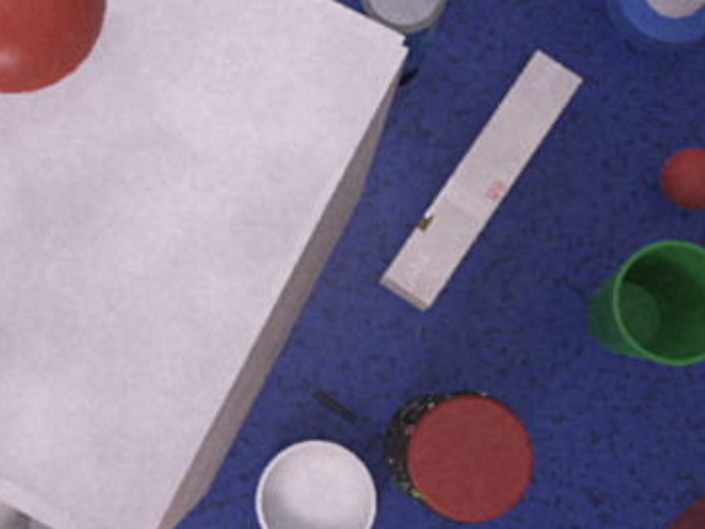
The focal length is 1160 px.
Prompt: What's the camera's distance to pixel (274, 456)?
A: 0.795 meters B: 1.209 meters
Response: A

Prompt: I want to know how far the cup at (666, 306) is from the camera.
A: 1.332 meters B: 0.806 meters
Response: B

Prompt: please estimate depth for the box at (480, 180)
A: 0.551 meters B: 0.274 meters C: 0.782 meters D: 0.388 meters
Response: C

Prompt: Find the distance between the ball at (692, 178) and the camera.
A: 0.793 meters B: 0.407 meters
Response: A

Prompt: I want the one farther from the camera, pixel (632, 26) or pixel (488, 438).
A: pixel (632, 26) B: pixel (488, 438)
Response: A

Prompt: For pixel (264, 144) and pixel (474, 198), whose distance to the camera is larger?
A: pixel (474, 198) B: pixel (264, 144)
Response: A

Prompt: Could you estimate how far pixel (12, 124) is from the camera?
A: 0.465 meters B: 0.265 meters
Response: A

